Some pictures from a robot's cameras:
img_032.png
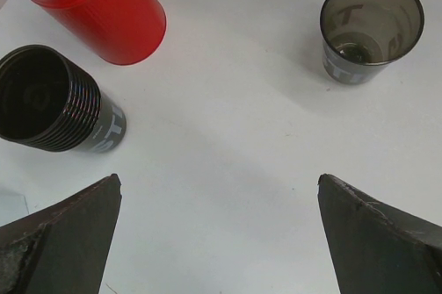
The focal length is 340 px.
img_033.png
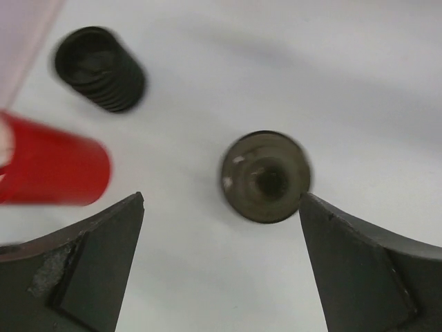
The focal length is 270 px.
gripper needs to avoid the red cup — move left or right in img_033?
right
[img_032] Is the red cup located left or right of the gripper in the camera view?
left
